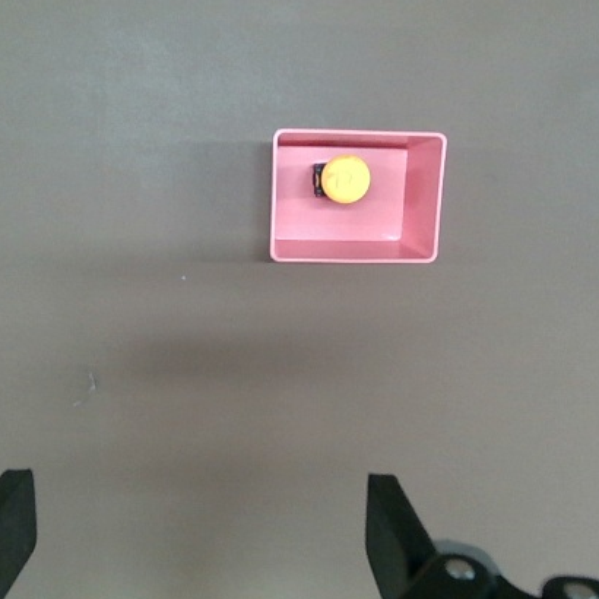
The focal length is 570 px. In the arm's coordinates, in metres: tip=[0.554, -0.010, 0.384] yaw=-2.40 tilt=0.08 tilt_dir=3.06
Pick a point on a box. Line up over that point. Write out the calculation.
Box: pixel (428, 214)
Going straight down, the gripper lands at: (205, 274)
Gap right in the image ≈ 0.196 m
Gap up in the image ≈ 0.057 m
Image right, in the arm's axes = (cos(yaw), sin(yaw)) = (cos(-2.40), sin(-2.40)) = (-0.737, -0.675)
Image up, in the arm's axes = (-sin(yaw), cos(yaw)) = (0.675, -0.737)
Move = gap right · image right + gap up · image up = 0.196 · (-0.737, -0.675) + 0.057 · (0.675, -0.737) = (-0.106, -0.174) m
Target = tip + move = (0.554, -0.010) + (-0.106, -0.174) = (0.448, -0.184) m
Length of the move = √((-0.106)² + (-0.174)²) = 0.204 m
Lined up already (within 0.02 m)? 0.204 ≥ 0.02, so no
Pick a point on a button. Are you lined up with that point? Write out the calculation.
Button: pixel (345, 180)
Going straight down, the gripper lands at: (205, 274)
Gap right in the image ≈ 0.114 m
Gap up in the image ≈ 0.087 m
Image right, in the arm's axes = (cos(yaw), sin(yaw)) = (cos(-2.40), sin(-2.40)) = (-0.737, -0.675)
Image up, in the arm's axes = (-sin(yaw), cos(yaw)) = (0.675, -0.737)
Move = gap right · image right + gap up · image up = 0.114 · (-0.737, -0.675) + 0.087 · (0.675, -0.737) = (-0.025, -0.141) m
Target = tip + move = (0.554, -0.010) + (-0.025, -0.141) = (0.529, -0.151) m
Length of the move = √((-0.025)² + (-0.141)²) = 0.143 m
Lined up (within 0.02 m)? 0.143 ≥ 0.02, so no
